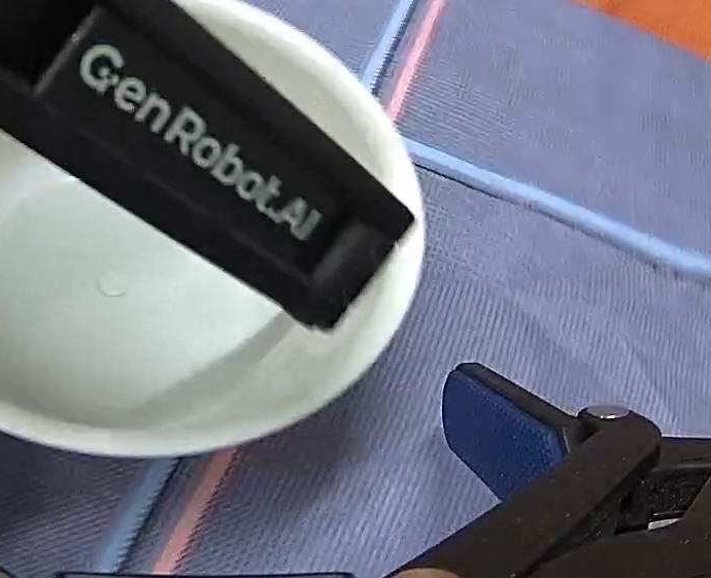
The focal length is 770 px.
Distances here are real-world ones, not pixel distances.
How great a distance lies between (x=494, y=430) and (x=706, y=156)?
0.619 feet

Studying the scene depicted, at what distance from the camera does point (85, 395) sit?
156 millimetres

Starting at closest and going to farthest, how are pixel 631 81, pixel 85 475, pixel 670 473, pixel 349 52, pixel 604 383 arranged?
1. pixel 670 473
2. pixel 85 475
3. pixel 604 383
4. pixel 349 52
5. pixel 631 81

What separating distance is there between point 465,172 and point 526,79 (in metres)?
0.06

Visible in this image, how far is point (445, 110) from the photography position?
0.24 meters

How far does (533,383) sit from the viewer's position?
0.20m

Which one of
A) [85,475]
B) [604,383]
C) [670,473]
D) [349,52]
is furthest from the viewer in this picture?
[349,52]

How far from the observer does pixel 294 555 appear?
16.0 centimetres

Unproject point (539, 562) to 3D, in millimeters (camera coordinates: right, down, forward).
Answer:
(18, 26, 69)

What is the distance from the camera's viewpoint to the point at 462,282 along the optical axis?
0.21 meters

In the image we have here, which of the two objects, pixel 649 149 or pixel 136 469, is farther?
pixel 649 149

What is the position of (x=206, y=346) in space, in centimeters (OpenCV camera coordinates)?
(-3.3, 1.3, 17.2)

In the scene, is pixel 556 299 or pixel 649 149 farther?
pixel 649 149

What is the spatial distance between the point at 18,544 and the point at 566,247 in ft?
0.55

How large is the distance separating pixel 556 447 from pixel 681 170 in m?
0.18

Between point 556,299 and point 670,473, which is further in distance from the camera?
point 556,299

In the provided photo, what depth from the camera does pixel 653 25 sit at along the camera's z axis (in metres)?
0.67

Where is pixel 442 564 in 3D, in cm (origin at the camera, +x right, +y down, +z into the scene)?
(0.9, 2.5, 6.7)

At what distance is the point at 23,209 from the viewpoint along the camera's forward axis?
177 millimetres

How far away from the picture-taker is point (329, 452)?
0.575ft

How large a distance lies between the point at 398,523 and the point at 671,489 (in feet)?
0.29

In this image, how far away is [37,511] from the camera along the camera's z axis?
0.495 feet

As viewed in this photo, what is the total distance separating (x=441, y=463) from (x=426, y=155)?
0.318 feet
